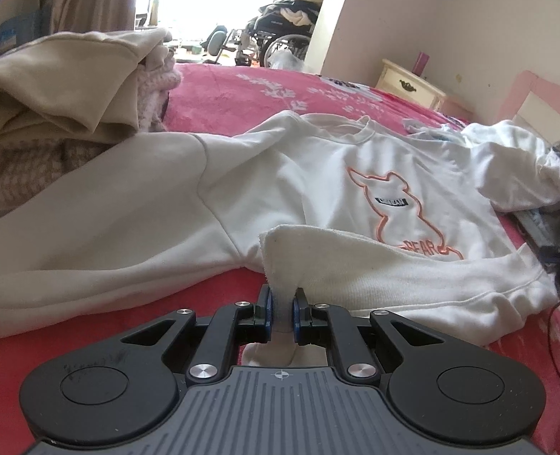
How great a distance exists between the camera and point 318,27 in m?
1.396

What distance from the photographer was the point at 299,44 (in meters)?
1.579

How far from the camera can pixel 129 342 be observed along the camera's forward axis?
0.069 metres

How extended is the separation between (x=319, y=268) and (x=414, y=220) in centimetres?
20.3

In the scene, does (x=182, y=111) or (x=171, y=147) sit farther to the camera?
(x=182, y=111)

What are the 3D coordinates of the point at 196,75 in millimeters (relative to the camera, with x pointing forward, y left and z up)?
(458, 169, 306)

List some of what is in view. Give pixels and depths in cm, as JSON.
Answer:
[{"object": "white sweatshirt", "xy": [318, 181], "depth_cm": 29.2}, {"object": "wheelchair", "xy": [282, 35], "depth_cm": 154.6}, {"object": "cream nightstand", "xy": [411, 85], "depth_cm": 124.1}, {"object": "pink-red blanket", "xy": [225, 92], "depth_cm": 42.9}]

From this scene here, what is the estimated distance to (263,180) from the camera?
0.881 feet

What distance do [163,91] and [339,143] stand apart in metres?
0.266

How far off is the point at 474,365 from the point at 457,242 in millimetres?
298

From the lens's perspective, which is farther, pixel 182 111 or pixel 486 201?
pixel 486 201

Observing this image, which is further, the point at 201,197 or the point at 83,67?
the point at 201,197

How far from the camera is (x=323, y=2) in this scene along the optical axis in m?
1.290

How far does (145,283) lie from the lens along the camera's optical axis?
15.3 centimetres

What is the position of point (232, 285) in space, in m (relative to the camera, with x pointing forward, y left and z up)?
(0.186, 0.034, -0.041)

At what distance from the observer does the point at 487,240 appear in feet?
1.033

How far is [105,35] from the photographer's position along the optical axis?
0.509ft

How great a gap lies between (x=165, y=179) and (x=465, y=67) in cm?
188.3
